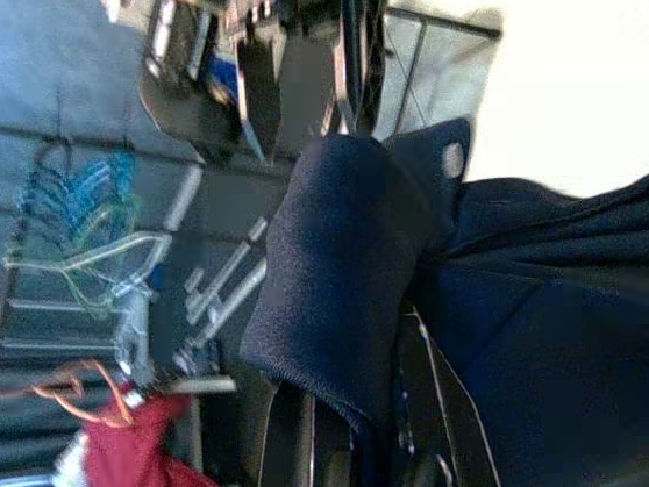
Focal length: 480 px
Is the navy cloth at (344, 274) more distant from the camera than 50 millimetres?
Yes.
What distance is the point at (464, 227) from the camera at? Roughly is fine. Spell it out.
One hundred twenty-four millimetres.
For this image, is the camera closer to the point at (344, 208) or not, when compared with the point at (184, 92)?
Yes.
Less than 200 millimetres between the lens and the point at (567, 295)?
Yes.
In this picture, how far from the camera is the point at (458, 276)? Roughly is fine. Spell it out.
One hundred ten millimetres.
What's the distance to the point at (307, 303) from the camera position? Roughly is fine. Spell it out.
Seventy-five millimetres.
